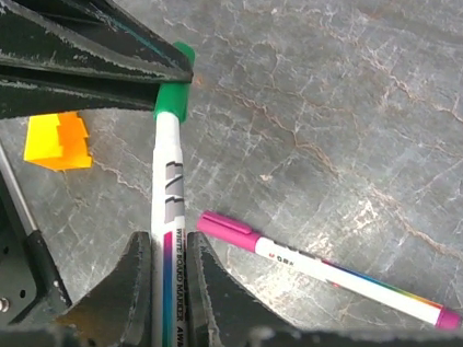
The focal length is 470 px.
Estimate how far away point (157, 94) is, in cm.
18.3
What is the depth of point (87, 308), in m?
0.09
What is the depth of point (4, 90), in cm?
16.7
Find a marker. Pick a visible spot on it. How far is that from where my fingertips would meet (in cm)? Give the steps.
Where the fingertips would meet: at (173, 242), depth ≈ 14.9 cm
Marker: at (219, 227), depth ≈ 27.2 cm
Ahead = object depth − fingertip depth = 27.2 − 14.9 = 12.3 cm
Right of the fingertips ≈ 2.5 cm
Down from the fingertips ≈ 0.5 cm
Distance = √(ahead² + right² + down²) = √(12.3² + 2.5² + 0.5²) = 12.6 cm
